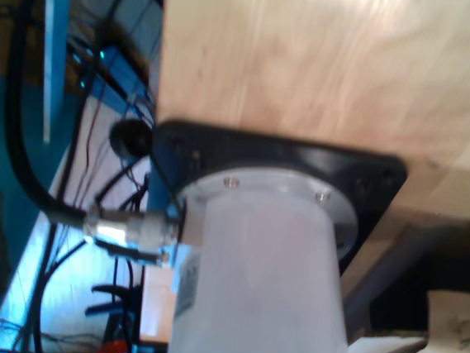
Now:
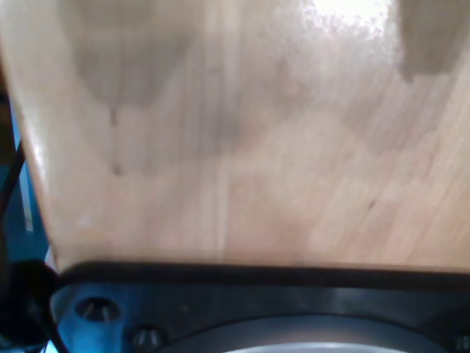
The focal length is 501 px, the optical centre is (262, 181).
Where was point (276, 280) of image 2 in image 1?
[263, 140]
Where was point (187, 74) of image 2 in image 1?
[237, 35]
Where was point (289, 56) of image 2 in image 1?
[280, 32]
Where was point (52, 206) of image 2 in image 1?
[165, 88]
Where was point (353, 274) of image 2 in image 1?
[301, 142]
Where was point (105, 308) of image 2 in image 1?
[178, 144]
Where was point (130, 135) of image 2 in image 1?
[208, 59]
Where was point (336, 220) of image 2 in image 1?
[295, 111]
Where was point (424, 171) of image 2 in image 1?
[335, 90]
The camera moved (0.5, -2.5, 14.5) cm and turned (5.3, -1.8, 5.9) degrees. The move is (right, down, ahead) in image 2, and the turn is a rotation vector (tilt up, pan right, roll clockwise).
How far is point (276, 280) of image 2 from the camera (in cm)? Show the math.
Same point in image 1: (263, 140)
Lens distortion: small
Without the rotation = (263, 140) rotated by (-5.3, 1.8, -5.9) degrees = (277, 186)
Parallax in y = 186 − 280 = -94 px
Pixels from centre = 186 − 181 = 5 px
Depth = (focal length × move down − pixels from centre × move ahead) / parallax = (501 × (-2.5) − 5 × 14.5) / (-94) = (-1252.5 − 72.5) / (-94) = -1325 / (-94) = 14.1 cm
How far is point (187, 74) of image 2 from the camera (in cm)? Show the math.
Same point in image 1: (237, 35)
Lens distortion: small
Without the rotation = (237, 35) rotated by (-5.3, 1.8, -5.9) degrees = (241, 87)
Parallax in x = 241 − 187 = 54 px
Pixels from centre = 241 − 262 = -21 px
Depth = (focal length × move right − pixels from centre × move ahead) / parallax = (501 × 0.5 − (-21) × 14.5) / 54 = (250.5 − (-304.5)) / 54 = 555 / 54 = 10.3 cm
